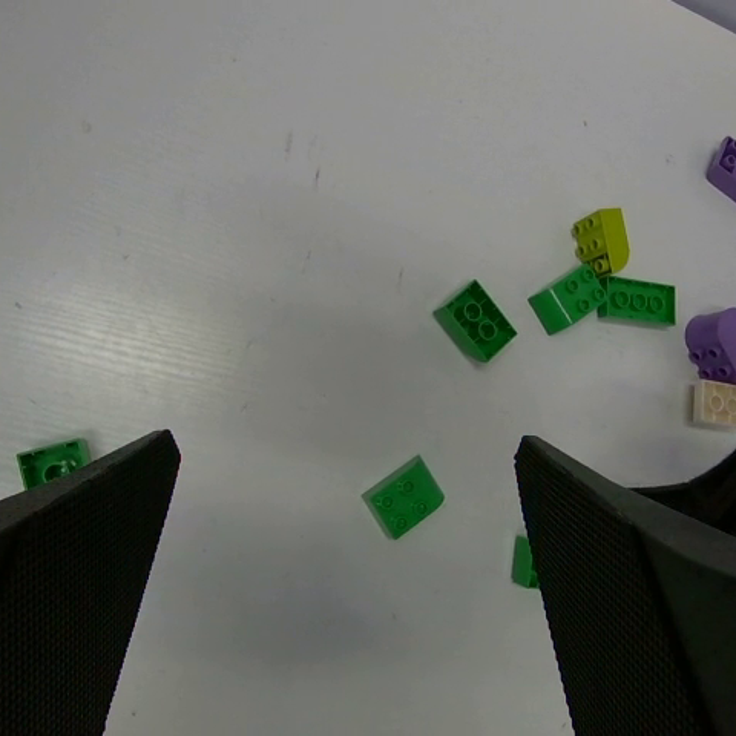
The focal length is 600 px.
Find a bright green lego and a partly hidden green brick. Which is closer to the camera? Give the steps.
Bright green lego: pixel (469, 318), depth ~ 40.5 cm
Partly hidden green brick: pixel (647, 302), depth ~ 45.2 cm
Compare the depths: 40.5 < 45.2
Closer: bright green lego
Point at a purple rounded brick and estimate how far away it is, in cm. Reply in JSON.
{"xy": [729, 351], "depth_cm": 44.5}
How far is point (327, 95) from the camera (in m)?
0.403
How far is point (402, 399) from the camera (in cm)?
39.7
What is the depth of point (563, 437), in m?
0.430
